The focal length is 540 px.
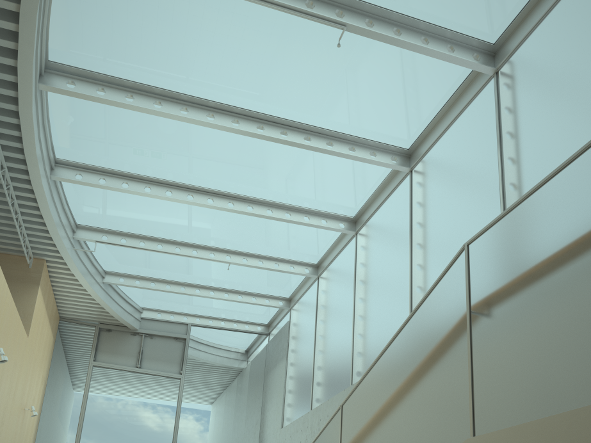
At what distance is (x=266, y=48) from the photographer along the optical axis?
20.8 ft

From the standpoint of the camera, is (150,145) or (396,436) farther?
(150,145)

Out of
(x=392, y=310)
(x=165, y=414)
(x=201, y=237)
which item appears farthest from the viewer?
(x=165, y=414)

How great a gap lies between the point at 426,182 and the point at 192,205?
133 inches

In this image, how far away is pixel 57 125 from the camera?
289 inches

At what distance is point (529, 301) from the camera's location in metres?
2.26

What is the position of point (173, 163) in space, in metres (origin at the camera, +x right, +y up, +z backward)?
(-1.66, 0.74, -7.98)

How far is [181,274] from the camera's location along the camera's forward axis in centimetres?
1094

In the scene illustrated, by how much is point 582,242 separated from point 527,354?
1.52ft

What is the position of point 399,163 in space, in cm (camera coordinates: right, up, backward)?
(135, 71, -766)

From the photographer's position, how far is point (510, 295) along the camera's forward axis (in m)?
2.39

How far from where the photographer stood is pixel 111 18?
239 inches

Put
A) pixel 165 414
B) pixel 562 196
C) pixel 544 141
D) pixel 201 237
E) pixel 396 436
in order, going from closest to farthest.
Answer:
pixel 562 196 → pixel 396 436 → pixel 544 141 → pixel 201 237 → pixel 165 414

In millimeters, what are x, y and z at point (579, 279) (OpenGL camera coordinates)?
(1048, -207, -2036)

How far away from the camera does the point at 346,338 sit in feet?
27.2

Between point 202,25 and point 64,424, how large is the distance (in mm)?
8425

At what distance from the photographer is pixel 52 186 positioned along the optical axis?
8025mm

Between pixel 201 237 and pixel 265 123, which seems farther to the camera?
pixel 201 237

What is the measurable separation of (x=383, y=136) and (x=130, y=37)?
10.2 feet

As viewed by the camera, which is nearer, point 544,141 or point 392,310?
point 544,141

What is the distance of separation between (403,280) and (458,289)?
423 cm

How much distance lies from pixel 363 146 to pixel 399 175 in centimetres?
74

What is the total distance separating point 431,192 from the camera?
22.7ft
